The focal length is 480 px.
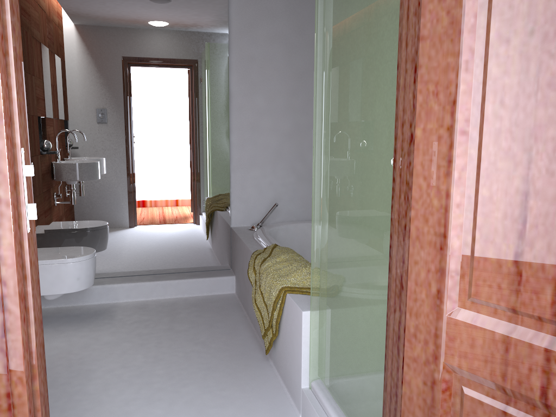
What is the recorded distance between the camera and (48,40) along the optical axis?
308cm

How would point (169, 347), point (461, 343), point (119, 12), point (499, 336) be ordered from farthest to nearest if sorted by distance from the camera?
point (119, 12), point (169, 347), point (461, 343), point (499, 336)

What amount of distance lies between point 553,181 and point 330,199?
1.04 m

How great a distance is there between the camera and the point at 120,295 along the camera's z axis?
329cm

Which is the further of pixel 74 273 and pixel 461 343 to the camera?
pixel 74 273

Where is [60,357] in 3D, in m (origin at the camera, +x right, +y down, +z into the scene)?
(-1.12, 0.77, 2.48)

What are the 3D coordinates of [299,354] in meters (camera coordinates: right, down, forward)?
(0.09, 0.60, 1.96)

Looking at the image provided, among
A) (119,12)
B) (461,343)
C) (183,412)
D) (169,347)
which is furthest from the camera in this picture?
(119,12)

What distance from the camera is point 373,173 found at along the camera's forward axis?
1384 millimetres

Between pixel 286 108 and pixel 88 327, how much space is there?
2.00 meters

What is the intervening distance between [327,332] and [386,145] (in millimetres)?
822

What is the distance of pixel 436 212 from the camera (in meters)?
0.86

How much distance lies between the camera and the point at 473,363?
32.8 inches

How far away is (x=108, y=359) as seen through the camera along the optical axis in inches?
97.0

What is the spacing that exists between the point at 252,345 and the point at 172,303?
85cm

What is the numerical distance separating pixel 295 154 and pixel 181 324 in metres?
1.51

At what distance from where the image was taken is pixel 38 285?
0.84 meters

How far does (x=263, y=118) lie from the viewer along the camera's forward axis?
3.53 metres

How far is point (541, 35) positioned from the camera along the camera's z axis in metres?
0.70

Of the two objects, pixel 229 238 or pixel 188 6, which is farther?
pixel 229 238

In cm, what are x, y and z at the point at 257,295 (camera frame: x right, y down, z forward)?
(-10, 44, 246)

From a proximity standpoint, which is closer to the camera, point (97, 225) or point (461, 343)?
point (461, 343)

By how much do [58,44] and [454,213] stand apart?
3.03 m
